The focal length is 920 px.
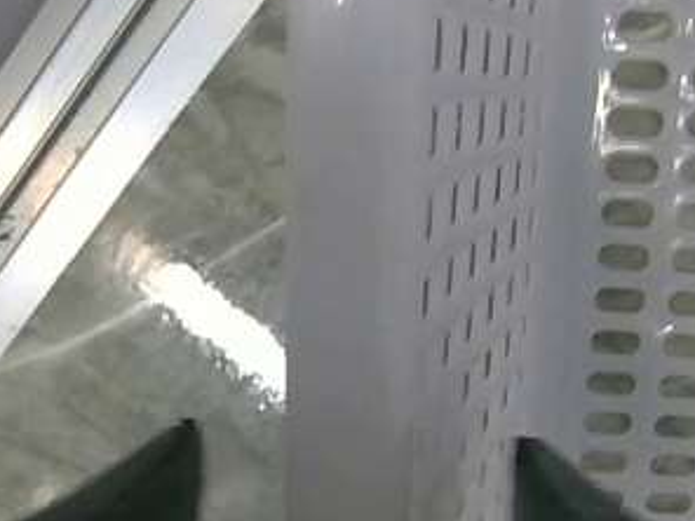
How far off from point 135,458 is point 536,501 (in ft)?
0.183

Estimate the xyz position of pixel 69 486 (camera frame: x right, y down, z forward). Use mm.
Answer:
(-70, 58, 232)

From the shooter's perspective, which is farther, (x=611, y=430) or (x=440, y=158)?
(x=611, y=430)

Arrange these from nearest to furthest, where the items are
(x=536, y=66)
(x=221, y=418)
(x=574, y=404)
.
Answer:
(x=536, y=66) → (x=574, y=404) → (x=221, y=418)

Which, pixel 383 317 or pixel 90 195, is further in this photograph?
pixel 90 195

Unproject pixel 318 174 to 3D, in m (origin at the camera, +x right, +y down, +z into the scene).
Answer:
(-0.003, -0.010, 0.107)

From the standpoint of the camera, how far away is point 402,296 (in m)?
0.110

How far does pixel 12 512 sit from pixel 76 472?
0.072ft

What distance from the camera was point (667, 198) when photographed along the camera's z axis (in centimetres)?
19.4

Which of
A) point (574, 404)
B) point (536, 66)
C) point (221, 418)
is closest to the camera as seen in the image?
point (536, 66)

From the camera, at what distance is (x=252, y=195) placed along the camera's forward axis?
0.684 ft

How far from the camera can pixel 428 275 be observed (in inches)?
4.67

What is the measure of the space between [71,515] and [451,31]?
0.245 feet

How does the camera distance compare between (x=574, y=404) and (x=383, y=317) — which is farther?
(x=574, y=404)

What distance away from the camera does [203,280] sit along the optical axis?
21.6 centimetres

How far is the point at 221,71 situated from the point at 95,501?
4.58 inches

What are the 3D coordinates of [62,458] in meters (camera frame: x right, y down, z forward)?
(-0.071, 0.050, 0.230)

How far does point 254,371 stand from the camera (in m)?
0.218

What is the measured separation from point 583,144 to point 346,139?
9.6 cm

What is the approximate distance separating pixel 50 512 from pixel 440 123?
67mm

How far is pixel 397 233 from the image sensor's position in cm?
10.8

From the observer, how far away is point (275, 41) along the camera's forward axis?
20.0 cm

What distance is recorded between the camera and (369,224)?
0.107 metres
